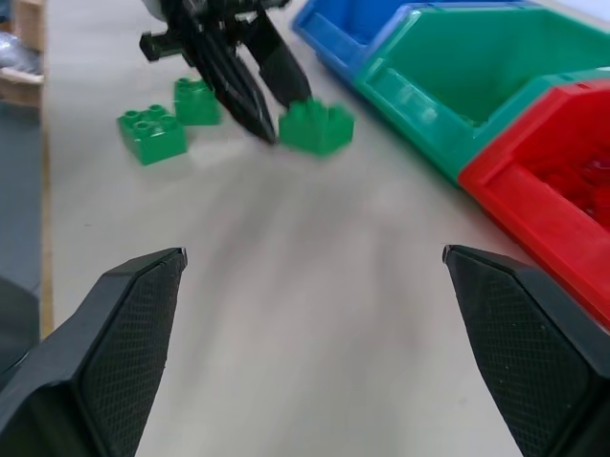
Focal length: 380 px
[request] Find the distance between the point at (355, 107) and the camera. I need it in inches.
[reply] The camera sees the point at (355, 107) at a depth of 11.8 inches.
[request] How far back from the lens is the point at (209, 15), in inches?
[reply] In camera coordinates, the point at (209, 15) has a depth of 7.6 inches.
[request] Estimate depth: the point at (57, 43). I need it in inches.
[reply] The depth of the point at (57, 43) is 13.0 inches.
